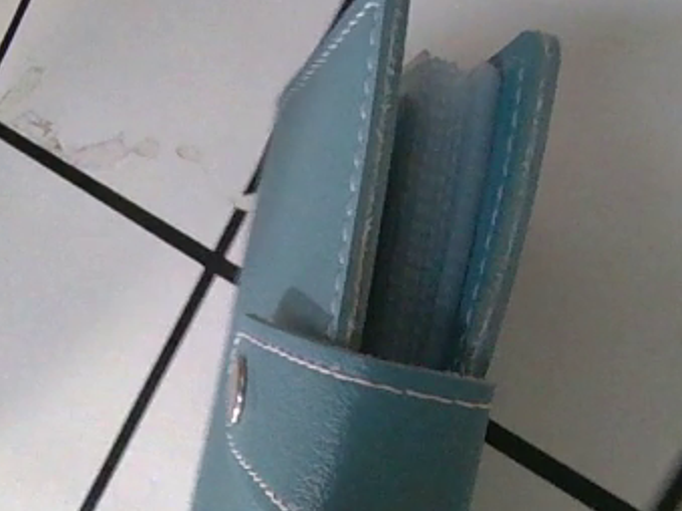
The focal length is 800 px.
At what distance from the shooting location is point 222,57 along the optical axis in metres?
0.185

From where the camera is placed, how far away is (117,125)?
0.639 ft

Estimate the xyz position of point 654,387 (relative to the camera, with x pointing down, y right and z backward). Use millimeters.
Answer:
(21, 50, -131)

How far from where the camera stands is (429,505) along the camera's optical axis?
0.083m

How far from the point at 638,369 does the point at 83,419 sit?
121 mm

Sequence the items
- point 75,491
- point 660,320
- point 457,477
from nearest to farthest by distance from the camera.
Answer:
point 457,477, point 660,320, point 75,491

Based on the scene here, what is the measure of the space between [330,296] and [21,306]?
134 millimetres

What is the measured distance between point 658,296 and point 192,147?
104 mm

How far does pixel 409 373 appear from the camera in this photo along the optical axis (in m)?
0.082

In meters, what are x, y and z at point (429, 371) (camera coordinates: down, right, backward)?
(0.012, 0.009, -0.083)

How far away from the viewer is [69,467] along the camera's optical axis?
0.179m

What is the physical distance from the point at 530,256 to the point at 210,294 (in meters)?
0.068

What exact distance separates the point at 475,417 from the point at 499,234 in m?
0.020

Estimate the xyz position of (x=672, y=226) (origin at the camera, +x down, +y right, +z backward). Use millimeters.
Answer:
(-4, 54, -135)

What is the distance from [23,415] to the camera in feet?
0.620

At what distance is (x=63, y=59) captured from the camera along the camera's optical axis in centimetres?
20.9

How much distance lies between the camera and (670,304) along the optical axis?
13.2cm

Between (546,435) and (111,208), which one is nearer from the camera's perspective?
(546,435)

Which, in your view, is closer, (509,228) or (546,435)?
(509,228)

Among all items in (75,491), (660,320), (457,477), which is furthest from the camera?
(75,491)

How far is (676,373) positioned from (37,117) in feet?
0.542

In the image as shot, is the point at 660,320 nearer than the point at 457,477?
No

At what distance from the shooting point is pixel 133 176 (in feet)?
0.620
